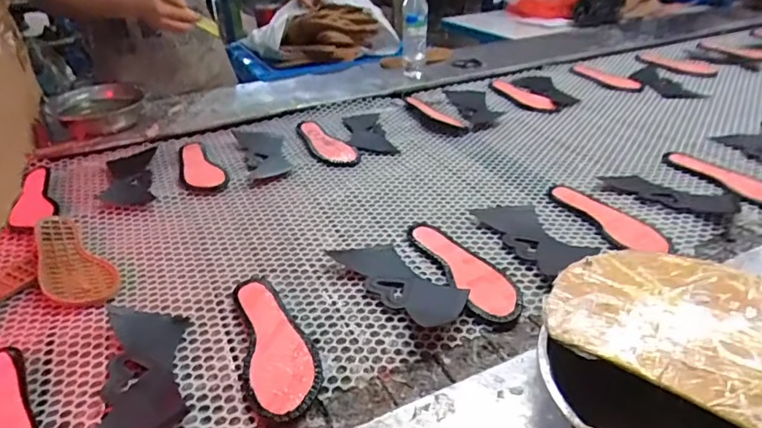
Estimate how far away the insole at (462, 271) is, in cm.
67.6
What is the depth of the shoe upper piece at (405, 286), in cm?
64.9
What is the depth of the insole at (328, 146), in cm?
102.7
